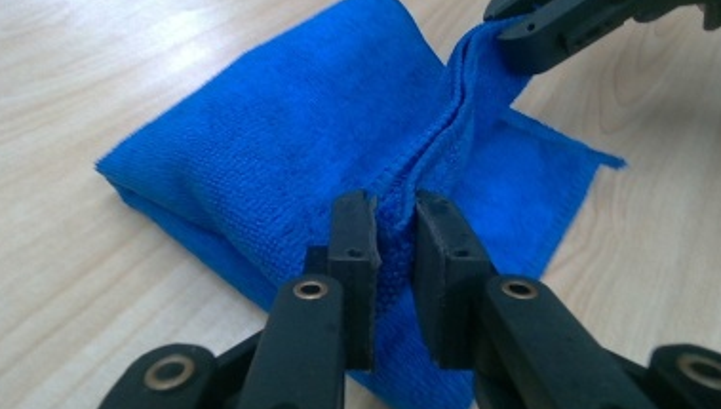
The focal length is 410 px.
Work out which of the point at <394, 383> and the point at <136, 90> is closer to the camera. Reply in plain English.
=> Looking at the point at <394, 383> and the point at <136, 90>, what sits nearer the lens is the point at <394, 383>.
Camera-to-point at <571, 193> range? Round it. Reply in plain English.
=> The depth of the point at <571, 193> is 18 cm.
Find the depth of the point at <2, 309>. Round it. Reply in plain English.
=> From where the picture was taken, the point at <2, 309> is about 13 cm away.
So how far away from us is the point at <409, 233> in this picture? Round it. Reply in plain English.
=> The z-distance from the camera to the point at <409, 233> is 9 cm.
Estimate, in the real 3D scene, the distance from the point at <394, 383> to the point at <2, 309>. Round it. Reply in plain English.
=> The real-world distance between the point at <394, 383> and the point at <2, 309> is approximately 13 cm.
